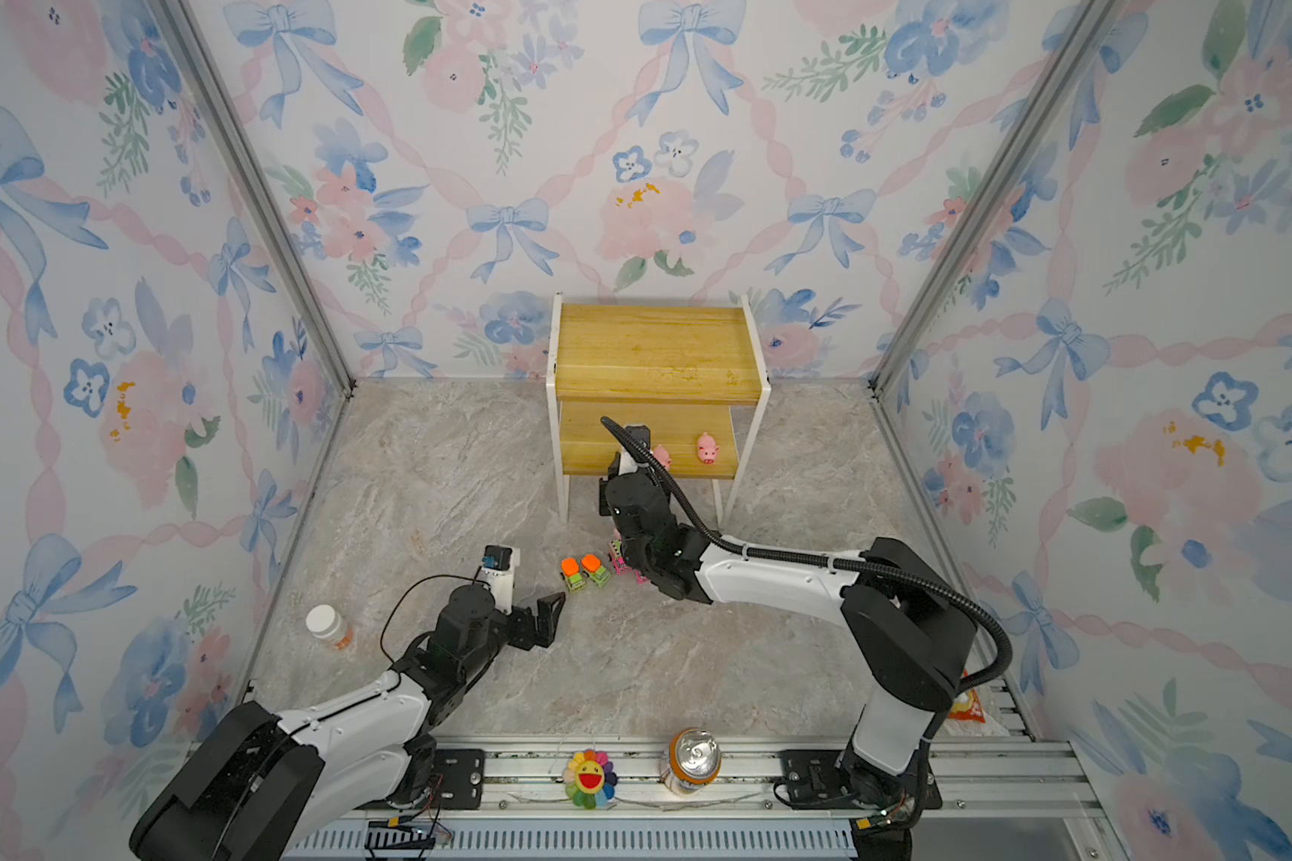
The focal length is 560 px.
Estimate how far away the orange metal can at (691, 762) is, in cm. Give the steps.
Real size ≈ 6.3 cm
Opposite edges: (666, 751), (716, 772)
Apparent size = √((716 − 666)² + (772 − 751)²) = 54 px
Depth = focal length × real size / apparent size = 560 × 6.3 / 54 = 65.3 cm
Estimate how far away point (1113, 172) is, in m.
0.711
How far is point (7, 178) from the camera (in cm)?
50.7
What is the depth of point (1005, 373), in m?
0.904
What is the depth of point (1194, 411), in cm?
61.8
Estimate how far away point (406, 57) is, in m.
0.790
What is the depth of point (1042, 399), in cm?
82.8
